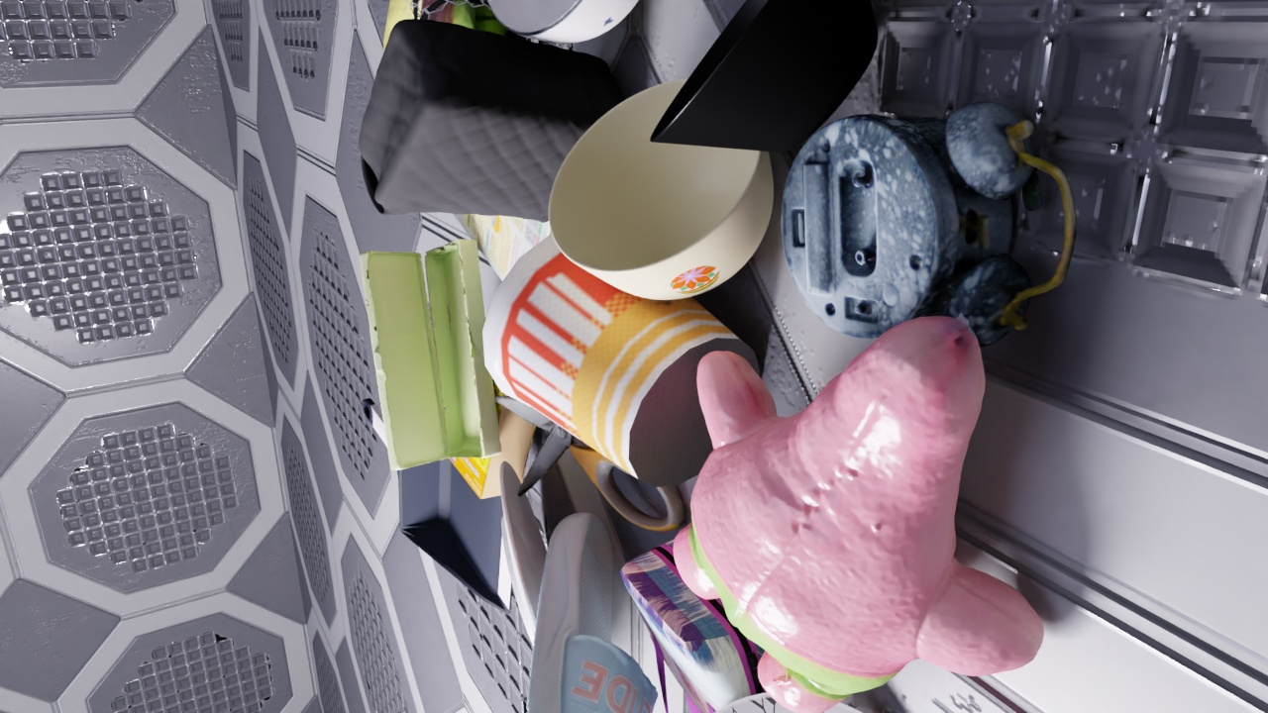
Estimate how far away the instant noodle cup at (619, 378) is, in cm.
52.8
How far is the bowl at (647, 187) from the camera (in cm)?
47.5
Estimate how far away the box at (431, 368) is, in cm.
77.0
